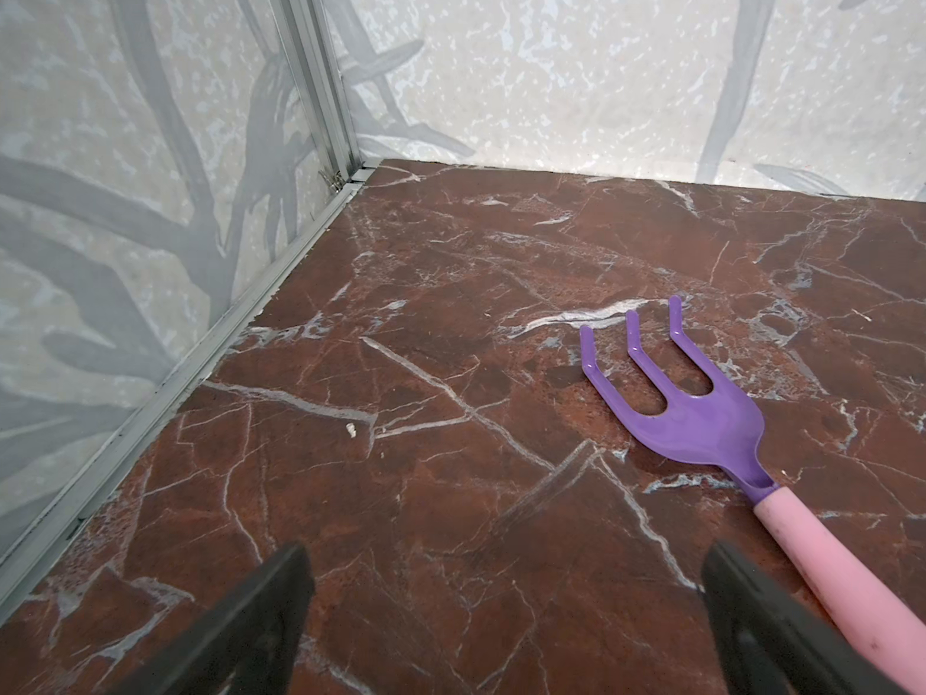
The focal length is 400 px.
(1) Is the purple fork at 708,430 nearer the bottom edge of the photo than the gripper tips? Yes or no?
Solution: no
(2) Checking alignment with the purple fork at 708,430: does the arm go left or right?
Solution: right
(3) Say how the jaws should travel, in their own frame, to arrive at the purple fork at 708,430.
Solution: 10.1 centimeters to the right, 3.8 centimeters down, 9.3 centimeters forward
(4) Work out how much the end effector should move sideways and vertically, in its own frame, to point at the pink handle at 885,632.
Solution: 13.0 centimeters to the right, 5.6 centimeters down
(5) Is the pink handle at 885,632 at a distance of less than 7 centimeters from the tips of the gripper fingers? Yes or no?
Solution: no
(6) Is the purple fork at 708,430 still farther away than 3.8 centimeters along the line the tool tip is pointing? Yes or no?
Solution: yes
